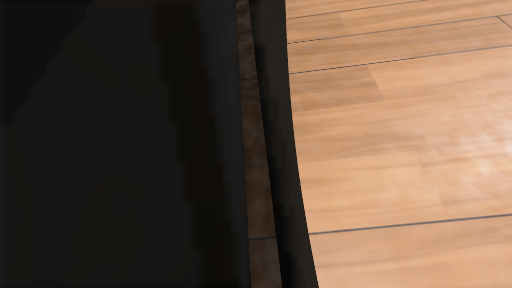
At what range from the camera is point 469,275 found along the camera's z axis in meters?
0.32

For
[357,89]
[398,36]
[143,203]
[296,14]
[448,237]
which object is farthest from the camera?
[296,14]

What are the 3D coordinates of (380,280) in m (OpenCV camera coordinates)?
(0.196, 0.215, 0.322)

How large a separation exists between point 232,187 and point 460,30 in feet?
2.71

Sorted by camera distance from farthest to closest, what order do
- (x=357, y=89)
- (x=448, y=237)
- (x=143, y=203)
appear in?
(x=357, y=89), (x=448, y=237), (x=143, y=203)

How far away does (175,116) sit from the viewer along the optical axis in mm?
113

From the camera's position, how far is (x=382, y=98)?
0.51 m

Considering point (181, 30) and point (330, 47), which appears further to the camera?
point (330, 47)

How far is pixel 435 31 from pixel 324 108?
18.23 inches

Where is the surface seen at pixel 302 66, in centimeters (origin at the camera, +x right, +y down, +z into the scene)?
(13.5, -22.5, 59.2)

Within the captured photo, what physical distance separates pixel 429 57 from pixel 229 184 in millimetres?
666

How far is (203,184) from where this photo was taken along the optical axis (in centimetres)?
14.9

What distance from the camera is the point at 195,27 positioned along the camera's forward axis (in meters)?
0.17

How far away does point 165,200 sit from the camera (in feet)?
0.30

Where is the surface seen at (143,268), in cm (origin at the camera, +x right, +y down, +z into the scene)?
(-4.0, 4.4, 7.2)

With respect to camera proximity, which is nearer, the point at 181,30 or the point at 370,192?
the point at 181,30

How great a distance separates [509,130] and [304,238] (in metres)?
0.67

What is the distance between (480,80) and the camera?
1.662 ft

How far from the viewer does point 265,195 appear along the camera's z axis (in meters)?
0.41

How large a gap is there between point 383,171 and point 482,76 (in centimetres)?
39.7

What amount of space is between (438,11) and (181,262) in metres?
0.98

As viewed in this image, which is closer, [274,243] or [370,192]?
[274,243]

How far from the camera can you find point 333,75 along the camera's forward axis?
0.56 m
